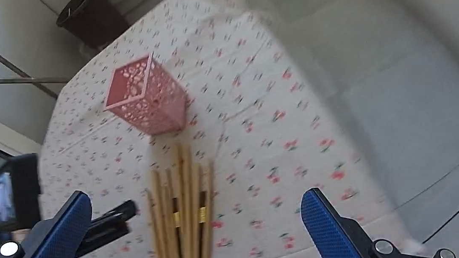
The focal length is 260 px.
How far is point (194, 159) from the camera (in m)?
0.359
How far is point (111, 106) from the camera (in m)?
0.339
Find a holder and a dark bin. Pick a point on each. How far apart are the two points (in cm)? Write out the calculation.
Holder: at (146, 99), depth ≈ 32.3 cm
Dark bin: at (93, 15), depth ≈ 96.8 cm
Gap across the image ≈ 55.7 cm
Depth gap = 96.8 − 32.3 = 64.5 cm
Straight-line distance = √(gap across the image² + depth gap²) = √(55.7² + 64.5²) = 85.2 cm
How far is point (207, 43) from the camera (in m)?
0.454
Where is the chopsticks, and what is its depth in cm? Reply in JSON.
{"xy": [184, 235], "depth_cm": 30.9}
